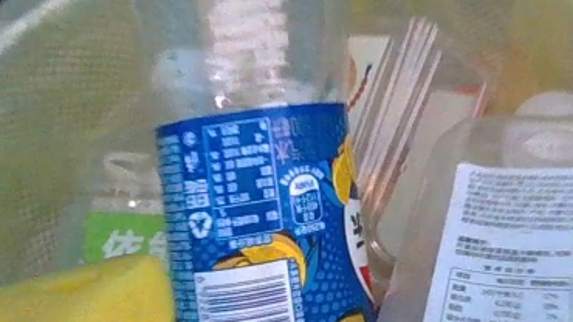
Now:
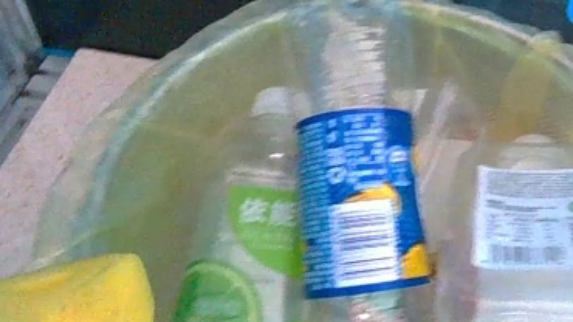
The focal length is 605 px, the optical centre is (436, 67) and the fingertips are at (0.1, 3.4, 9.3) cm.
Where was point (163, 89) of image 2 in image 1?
out of view
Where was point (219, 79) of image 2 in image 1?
[73, 49]
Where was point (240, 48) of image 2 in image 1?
[96, 2]
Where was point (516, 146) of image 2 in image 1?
[525, 121]
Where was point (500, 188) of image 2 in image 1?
[487, 208]
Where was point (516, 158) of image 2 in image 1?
[522, 144]
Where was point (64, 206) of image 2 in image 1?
out of view
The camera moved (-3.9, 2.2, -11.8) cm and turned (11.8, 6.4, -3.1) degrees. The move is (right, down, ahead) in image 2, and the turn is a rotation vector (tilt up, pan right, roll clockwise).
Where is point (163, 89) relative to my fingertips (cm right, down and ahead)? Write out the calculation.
In image 1: out of view, so can't triangulate
Depth ≈ 27.4 cm
Right of the camera = (x − centre x) × depth / focal length = (163 − 436) × 27.4 / 605 = -12.4 cm
Down from the camera = (y − centre y) × depth / focal length = (89 − 67) × 27.4 / 605 = 1.0 cm
From the fingertips = (right, down, depth) − fingertips = (-12.4, 1.0, 27.4) − (0.1, 3.4, 9.3) = (-12.5, -2.4, 18.1) cm
Is that point where the fingertips would close? no
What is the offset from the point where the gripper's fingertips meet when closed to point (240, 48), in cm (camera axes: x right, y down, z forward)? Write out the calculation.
In image 1: (96, 2)
Lens distortion: small
Without the rotation = (96, 2) rotated by (-11.8, -6.4, 3.1) degrees = (3, 105)
Disparity in x = 3 − 240 = -237 px
Pixels from centre = 3 − 436 = -433 px
Depth = (focal length × move right − pixels from centre × move ahead) / disparity = (605 × (-3.9) − (-433) × (-11.8)) / (-237) = (-2359.5 − 5109.4) / (-237) = -7468.9 / (-237) = 31.5 cm
Right of the camera = (x − centre x) × depth / focal length = (240 − 436) × 31.5 / 605 = -10.2 cm
Down from the camera = (y − centre y) × depth / focal length = (48 − 67) × 31.5 / 605 = -1.0 cm
From the fingertips = (right, down, depth) − fingertips = (-10.2, -1.0, 31.5) − (0.1, 3.4, 9.3) = (-10.3, -4.4, 22.2) cm
Is that point where the fingertips would close? no
